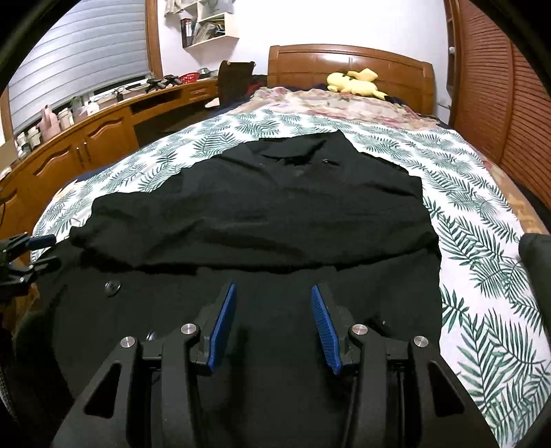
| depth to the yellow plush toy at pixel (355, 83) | 125.3 cm |
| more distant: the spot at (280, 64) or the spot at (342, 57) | the spot at (280, 64) |
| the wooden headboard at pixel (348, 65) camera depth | 126.1 cm |
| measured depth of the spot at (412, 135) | 63.3 cm |
